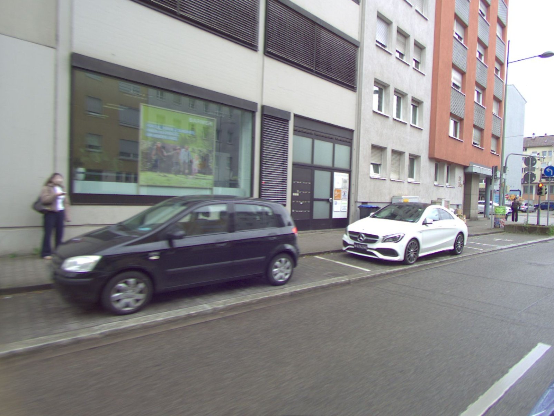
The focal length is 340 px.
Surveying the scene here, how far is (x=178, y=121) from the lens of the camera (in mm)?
9146

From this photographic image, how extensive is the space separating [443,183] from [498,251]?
9.48 meters

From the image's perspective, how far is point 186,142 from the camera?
30.7 feet

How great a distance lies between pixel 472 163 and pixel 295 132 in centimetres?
1530

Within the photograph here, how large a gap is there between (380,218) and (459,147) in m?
14.6

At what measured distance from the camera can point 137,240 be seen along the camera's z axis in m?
4.52

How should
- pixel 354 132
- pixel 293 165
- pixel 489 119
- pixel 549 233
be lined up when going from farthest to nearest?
1. pixel 489 119
2. pixel 549 233
3. pixel 354 132
4. pixel 293 165

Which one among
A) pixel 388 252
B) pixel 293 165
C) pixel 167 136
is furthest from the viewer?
pixel 293 165

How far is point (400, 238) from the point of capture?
779 centimetres

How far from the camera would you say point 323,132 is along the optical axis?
42.1ft

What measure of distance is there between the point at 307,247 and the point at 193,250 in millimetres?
4692

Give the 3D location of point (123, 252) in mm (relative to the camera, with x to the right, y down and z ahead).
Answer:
(-1915, 534, 4402)

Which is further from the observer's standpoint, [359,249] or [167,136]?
[167,136]

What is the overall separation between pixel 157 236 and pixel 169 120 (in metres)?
5.20

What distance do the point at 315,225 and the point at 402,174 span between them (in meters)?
6.62

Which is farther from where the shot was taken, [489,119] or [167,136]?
[489,119]

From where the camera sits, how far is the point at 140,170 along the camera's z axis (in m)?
8.63

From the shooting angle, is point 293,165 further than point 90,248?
Yes

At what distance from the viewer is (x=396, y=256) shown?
7.79m

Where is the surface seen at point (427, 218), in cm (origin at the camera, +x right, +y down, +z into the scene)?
(379, 25, 845)

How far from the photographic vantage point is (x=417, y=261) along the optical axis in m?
8.35

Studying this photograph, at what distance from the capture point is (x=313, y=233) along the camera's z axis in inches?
491

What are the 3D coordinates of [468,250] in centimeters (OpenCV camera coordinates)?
(592, 127, 1032)
